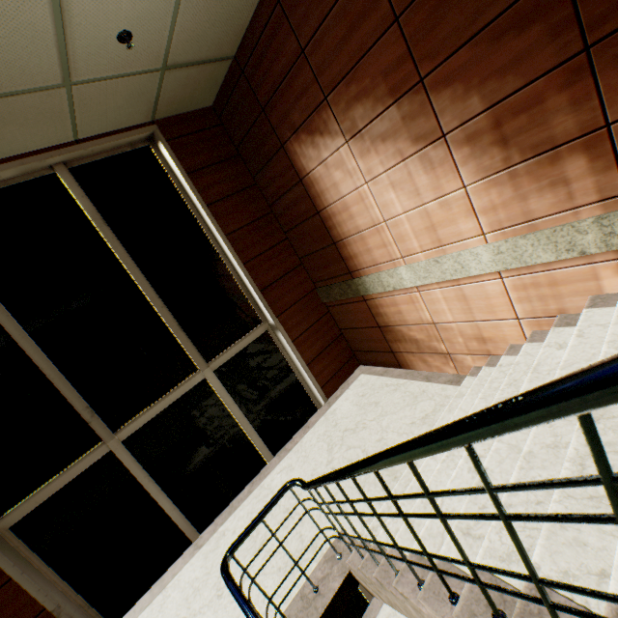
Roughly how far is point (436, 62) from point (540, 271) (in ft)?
6.69

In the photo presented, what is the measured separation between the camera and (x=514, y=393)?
265 centimetres

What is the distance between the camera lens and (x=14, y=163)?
344 centimetres

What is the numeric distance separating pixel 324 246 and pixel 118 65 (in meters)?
3.10

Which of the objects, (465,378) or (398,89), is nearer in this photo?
(398,89)

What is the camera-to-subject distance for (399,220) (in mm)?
3615

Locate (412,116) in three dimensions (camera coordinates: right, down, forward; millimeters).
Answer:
(974, -1807, 2898)

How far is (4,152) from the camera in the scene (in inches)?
130

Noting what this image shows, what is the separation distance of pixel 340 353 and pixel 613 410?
4.27m

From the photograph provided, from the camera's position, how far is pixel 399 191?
134 inches

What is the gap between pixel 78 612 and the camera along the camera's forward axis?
347 centimetres

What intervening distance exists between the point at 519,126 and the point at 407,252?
1615 mm

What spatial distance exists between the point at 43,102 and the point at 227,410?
414 centimetres

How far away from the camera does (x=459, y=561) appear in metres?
1.24

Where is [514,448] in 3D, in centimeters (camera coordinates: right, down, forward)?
(136, 92, 204)

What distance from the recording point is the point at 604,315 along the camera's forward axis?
7.92 feet

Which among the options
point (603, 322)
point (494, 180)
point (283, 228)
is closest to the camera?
point (603, 322)

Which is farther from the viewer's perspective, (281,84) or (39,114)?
(281,84)

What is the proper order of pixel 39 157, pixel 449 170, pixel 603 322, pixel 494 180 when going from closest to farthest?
1. pixel 603 322
2. pixel 494 180
3. pixel 449 170
4. pixel 39 157

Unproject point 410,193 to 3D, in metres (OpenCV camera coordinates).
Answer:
(1.10, -1.24, 3.33)

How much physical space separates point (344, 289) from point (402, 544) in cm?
341

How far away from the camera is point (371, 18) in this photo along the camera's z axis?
2.70 m

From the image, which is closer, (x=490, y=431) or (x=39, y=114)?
(x=490, y=431)
